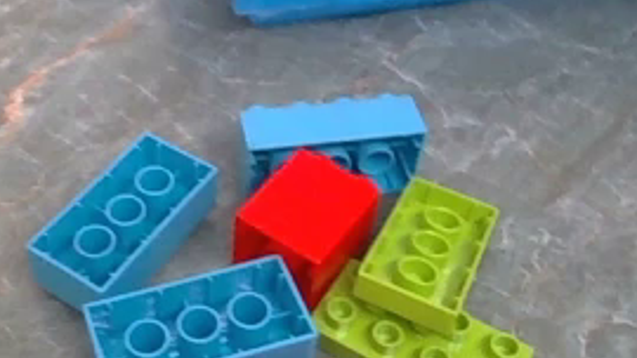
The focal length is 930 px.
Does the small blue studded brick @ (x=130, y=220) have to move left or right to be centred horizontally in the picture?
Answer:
Right.
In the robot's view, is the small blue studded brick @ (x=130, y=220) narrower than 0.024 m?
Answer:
No.
